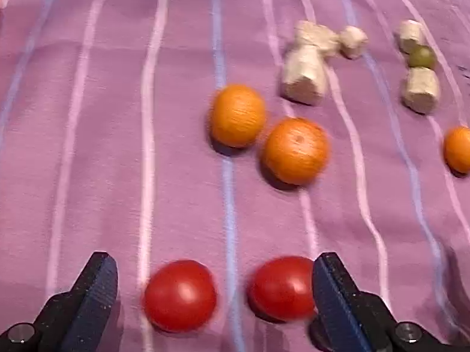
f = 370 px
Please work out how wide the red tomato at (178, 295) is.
1.2 inches
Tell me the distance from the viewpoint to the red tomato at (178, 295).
5.5 inches
